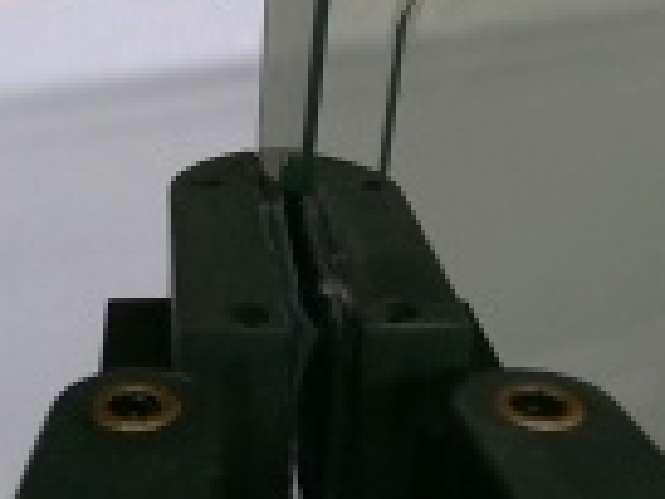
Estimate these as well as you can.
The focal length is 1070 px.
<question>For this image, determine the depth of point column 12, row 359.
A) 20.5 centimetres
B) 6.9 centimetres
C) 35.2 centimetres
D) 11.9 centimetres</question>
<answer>A</answer>
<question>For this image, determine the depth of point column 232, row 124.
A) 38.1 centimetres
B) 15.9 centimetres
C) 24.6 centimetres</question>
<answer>C</answer>
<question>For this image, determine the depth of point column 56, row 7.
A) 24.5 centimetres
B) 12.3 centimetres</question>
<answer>A</answer>
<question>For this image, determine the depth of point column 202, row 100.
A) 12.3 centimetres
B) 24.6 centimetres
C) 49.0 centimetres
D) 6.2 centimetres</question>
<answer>B</answer>
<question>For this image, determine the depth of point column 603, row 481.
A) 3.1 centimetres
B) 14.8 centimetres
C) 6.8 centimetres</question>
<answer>C</answer>
